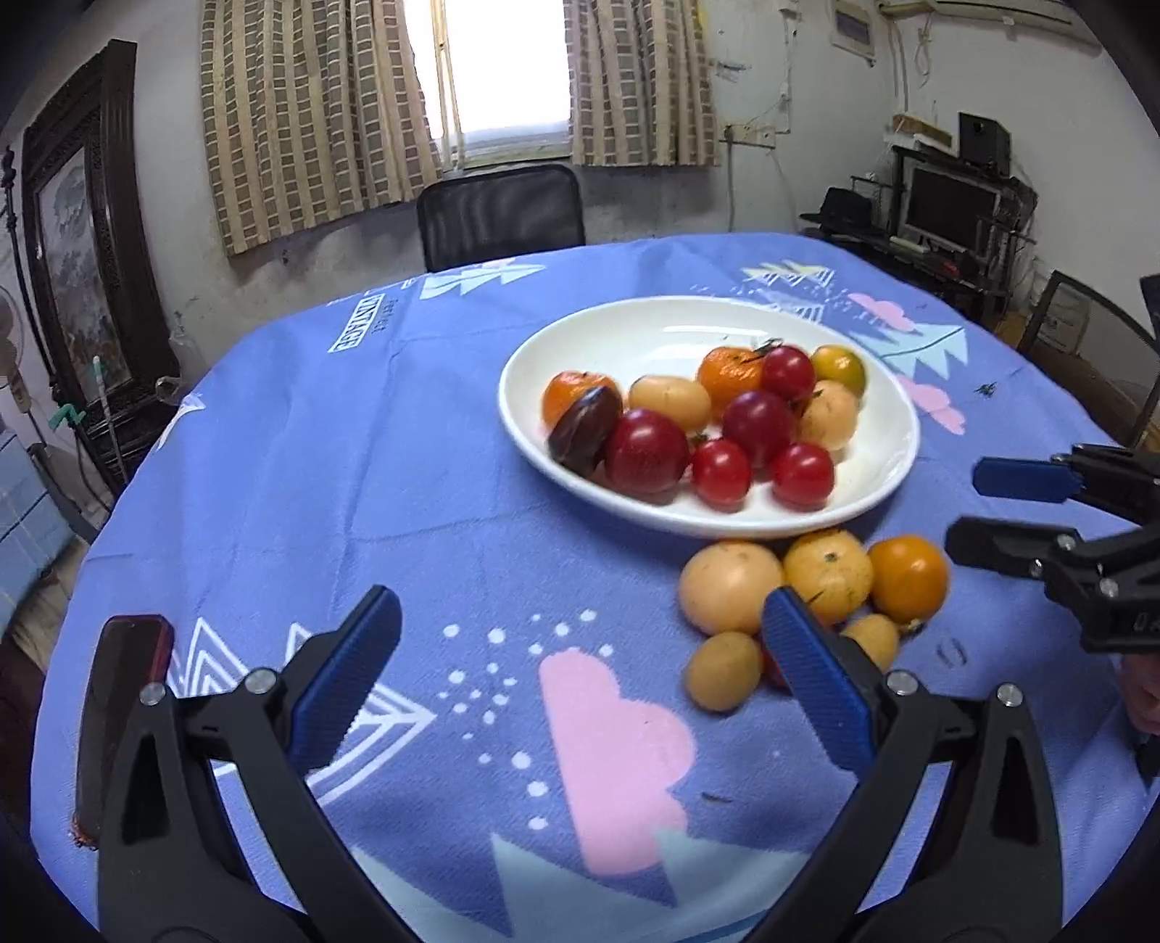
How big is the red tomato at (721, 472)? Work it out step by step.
Real size ≈ 3.1 cm
Edges: (720, 439), (723, 507)
Size in the image = √((723 - 720)² + (507 - 439)²) = 68 px
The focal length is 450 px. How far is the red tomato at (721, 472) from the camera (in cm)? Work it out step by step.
Distance = focal length · real size / size in the image = 450 · 3.1 / 68 = 20.5 cm
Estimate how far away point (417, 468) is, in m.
0.25
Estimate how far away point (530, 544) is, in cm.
20.6
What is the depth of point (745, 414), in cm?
20.5
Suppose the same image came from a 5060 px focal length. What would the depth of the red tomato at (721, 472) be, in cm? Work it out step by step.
Distance = focal length · real size / size in the image = 5060 · 3.1 / 68 = 230.7 cm
